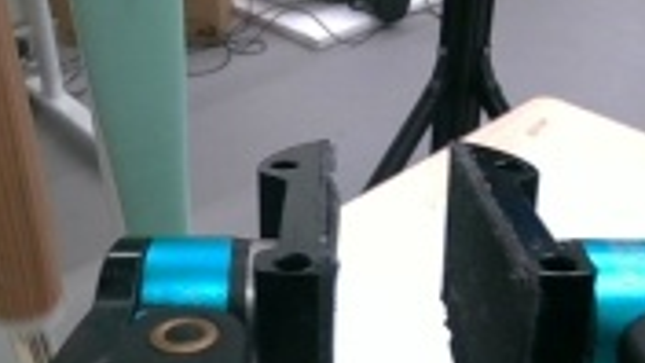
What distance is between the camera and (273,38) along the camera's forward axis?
257.3 centimetres

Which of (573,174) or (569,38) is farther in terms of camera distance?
(569,38)

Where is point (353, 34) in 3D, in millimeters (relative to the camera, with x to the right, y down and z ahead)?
(100, -473, 2563)

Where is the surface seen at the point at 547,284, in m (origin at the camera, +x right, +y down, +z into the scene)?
(0.022, 0.010, 0.078)

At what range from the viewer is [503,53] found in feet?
8.244

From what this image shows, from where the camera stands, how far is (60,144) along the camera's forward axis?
2019 millimetres

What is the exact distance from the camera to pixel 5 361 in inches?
55.35

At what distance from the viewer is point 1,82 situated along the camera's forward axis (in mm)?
141

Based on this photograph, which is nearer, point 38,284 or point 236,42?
point 38,284

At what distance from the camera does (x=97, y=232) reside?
1.715 meters

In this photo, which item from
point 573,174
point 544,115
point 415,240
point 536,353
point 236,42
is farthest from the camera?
point 236,42

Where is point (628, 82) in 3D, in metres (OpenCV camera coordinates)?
(0.897, -0.291, 2.332)

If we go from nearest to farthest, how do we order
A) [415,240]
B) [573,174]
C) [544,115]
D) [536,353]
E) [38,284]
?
[536,353] → [38,284] → [415,240] → [573,174] → [544,115]

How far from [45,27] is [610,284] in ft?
6.796

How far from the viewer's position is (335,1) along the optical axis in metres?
2.718

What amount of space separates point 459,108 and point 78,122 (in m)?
0.955

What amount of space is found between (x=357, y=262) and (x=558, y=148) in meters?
0.279

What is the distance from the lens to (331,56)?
245.5cm

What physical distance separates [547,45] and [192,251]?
2.607m

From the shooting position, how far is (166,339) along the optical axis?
0.068 meters

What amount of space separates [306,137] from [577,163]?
4.347 ft

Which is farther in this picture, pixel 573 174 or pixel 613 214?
pixel 573 174

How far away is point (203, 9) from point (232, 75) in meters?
0.265
